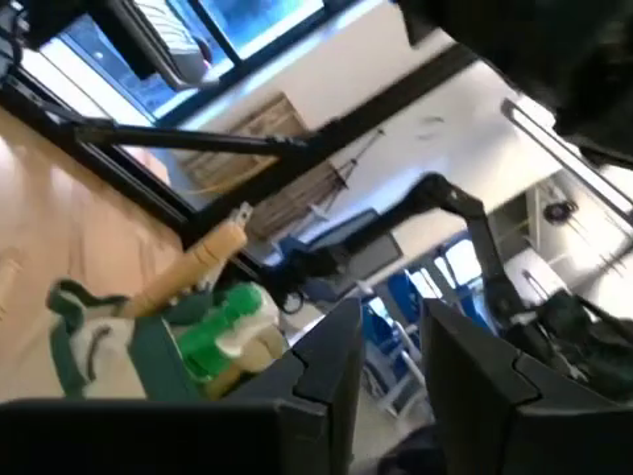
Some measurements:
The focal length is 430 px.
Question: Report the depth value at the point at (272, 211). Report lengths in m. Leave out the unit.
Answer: 4.024

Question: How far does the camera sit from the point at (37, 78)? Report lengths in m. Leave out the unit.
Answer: 0.529

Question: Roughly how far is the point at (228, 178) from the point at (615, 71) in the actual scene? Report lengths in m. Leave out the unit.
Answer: 3.618

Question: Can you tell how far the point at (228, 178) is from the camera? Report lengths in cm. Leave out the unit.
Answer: 367.7

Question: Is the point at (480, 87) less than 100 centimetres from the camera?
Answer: no

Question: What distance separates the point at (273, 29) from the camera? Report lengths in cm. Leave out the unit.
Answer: 325.0

